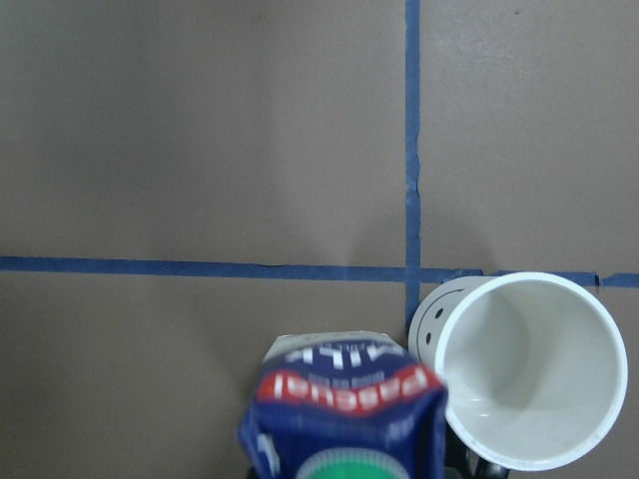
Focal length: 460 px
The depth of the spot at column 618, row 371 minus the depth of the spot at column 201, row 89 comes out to -3.5 inches.
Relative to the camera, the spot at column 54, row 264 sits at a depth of 12.1 inches.
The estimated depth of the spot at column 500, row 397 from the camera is 11.4 inches.
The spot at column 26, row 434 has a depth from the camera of 11.8 inches.
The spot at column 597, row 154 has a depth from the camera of 12.6 inches.
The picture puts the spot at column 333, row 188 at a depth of 12.3 inches.
